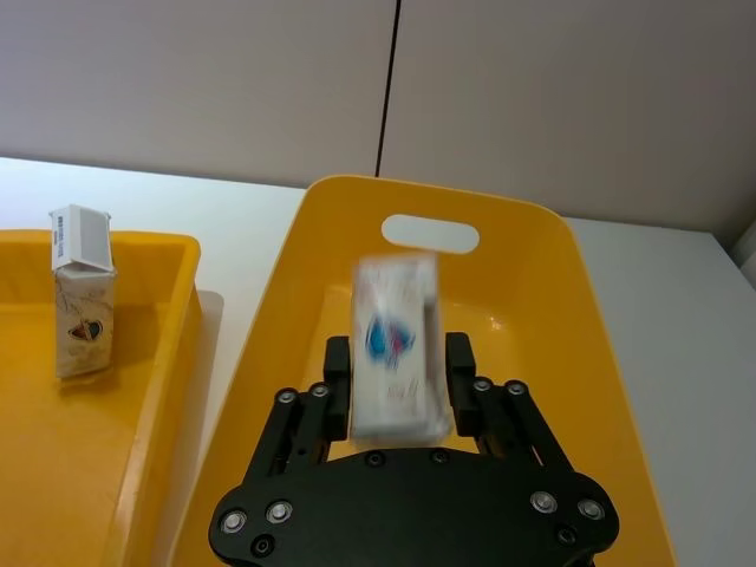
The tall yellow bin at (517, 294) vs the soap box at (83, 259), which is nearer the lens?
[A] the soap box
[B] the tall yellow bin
[A]
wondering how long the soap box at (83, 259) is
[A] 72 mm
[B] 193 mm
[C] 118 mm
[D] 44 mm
[C]
